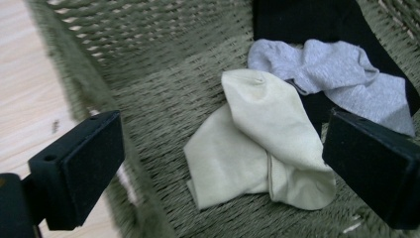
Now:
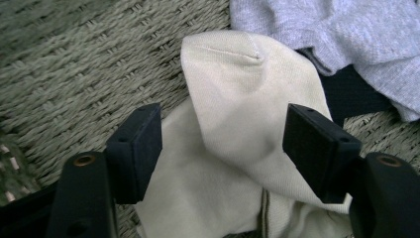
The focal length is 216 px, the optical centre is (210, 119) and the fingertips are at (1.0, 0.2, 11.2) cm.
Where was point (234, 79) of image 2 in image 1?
[249, 92]
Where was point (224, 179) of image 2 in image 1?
[244, 150]
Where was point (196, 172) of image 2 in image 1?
[226, 146]
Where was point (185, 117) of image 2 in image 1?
[221, 114]
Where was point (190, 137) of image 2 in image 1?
[223, 124]
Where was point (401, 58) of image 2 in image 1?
[347, 85]
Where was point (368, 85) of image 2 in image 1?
[335, 104]
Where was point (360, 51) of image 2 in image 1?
[322, 82]
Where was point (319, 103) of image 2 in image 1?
[298, 107]
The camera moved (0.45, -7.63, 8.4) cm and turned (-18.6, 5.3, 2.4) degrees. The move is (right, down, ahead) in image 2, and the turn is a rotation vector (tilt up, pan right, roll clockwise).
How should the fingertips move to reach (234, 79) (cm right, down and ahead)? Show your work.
In image 1: (249, 92)
Lens distortion: small
Without the rotation = (249, 92) rotated by (18.6, -5.3, -2.4) degrees = (229, 14)
Shift in y = 14 - 79 = -65 px
Pixels from centre = 14 - 119 = -105 px
Depth = (focal length * move down - pixels from centre * move ahead) / shift = (216 * (-7.63) - (-105) * 8.4) / (-65) = (-1648.08 - (-882)) / (-65) = -766.08 / (-65) = 11.8 cm
Right of the camera = (x - centre x) * depth / focal length = (234 - 210) * 11.8 / 216 = 1.3 cm
Down from the camera = (y - centre y) * depth / focal length = (79 - 119) * 11.8 / 216 = -2.2 cm
Offset = (right, down, depth) - fingertips = (1.3, -2.2, 11.8) - (1.0, 0.2, 11.2) = (0.3, -2.4, 0.6) cm
Between the fingers? no
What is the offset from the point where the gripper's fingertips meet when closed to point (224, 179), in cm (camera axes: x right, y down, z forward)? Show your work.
In image 1: (244, 150)
Lens distortion: small
Without the rotation = (244, 150) rotated by (18.6, -5.3, -2.4) degrees = (224, 78)
Shift in y = 78 - 179 = -101 px
Pixels from centre = 78 - 119 = -41 px
Depth = (focal length * move down - pixels from centre * move ahead) / shift = (216 * (-7.63) - (-41) * 8.4) / (-101) = (-1648.08 - (-344.4)) / (-101) = -1303.68 / (-101) = 12.9 cm
Right of the camera = (x - centre x) * depth / focal length = (224 - 210) * 12.9 / 216 = 0.8 cm
Down from the camera = (y - centre y) * depth / focal length = (179 - 119) * 12.9 / 216 = 3.6 cm
Offset = (right, down, depth) - fingertips = (0.8, 3.6, 12.9) - (1.0, 0.2, 11.2) = (-0.2, 3.4, 1.7) cm
Between the fingers? no
